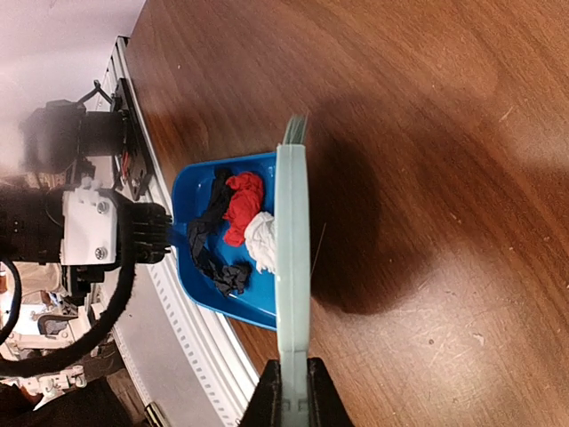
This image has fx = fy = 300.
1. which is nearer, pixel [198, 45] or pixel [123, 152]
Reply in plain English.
That would be pixel [198, 45].
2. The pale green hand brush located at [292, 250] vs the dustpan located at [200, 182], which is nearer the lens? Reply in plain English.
the pale green hand brush
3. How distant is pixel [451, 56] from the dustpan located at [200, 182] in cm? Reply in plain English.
Looks like 21.1 cm.
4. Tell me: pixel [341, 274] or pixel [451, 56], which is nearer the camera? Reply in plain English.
I'd say pixel [451, 56].
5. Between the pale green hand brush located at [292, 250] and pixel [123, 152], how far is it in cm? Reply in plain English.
Straight line: 37.7 cm.
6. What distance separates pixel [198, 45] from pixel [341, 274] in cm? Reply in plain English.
~24.4 cm
